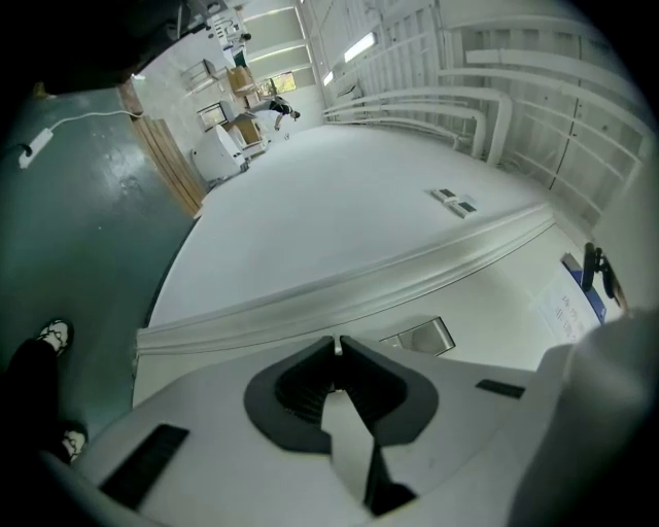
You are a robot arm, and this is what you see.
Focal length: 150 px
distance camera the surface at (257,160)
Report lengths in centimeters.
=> 204.0 centimeters.
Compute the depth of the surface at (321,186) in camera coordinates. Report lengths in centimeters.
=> 77.3 centimeters.
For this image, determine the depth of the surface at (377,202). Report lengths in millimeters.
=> 575 millimeters.
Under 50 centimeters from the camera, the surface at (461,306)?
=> Yep.
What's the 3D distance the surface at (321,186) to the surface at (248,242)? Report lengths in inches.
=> 18.4 inches.
